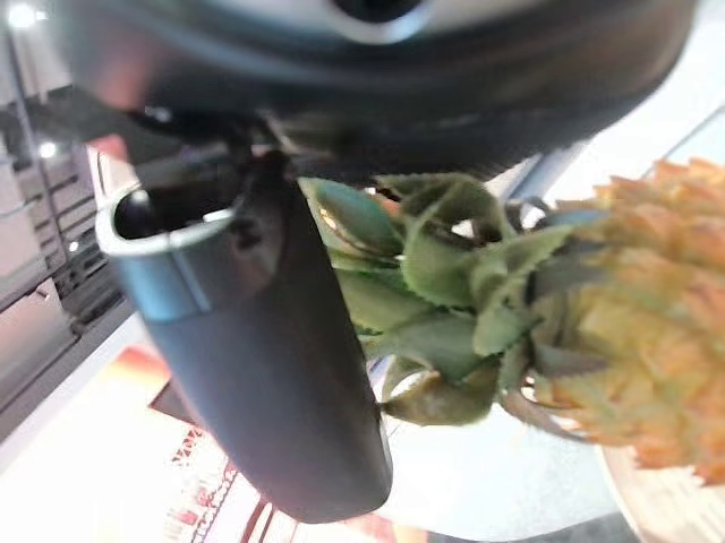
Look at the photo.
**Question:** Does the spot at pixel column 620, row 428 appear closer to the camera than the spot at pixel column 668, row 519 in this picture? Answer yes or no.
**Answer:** Yes.

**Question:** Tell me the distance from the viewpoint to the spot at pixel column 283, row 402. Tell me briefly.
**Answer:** Roughly 0.073 m from the viewpoint.

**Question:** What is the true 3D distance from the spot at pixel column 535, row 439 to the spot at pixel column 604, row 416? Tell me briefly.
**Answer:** I'd say 0.143 m.

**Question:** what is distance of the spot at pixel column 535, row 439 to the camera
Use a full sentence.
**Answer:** The camera is 0.211 m from the spot at pixel column 535, row 439.

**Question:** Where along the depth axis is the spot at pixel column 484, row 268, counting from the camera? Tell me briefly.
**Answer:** Looks like 0.084 m.

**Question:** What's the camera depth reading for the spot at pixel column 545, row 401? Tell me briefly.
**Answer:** Maybe 0.096 m.

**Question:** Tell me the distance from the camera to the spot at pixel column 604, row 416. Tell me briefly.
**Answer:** Looks like 0.090 m.

